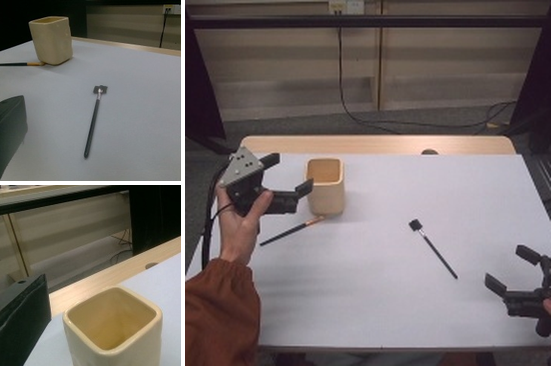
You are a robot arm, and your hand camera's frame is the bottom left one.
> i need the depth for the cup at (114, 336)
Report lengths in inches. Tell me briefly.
Close to 11.1 in.
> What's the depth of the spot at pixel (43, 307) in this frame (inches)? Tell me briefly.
Its depth is about 3.6 in.
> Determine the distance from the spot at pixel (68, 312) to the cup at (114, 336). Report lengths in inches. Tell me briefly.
About 3.6 in apart.
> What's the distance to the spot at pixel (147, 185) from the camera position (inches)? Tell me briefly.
About 52.5 in from the camera.
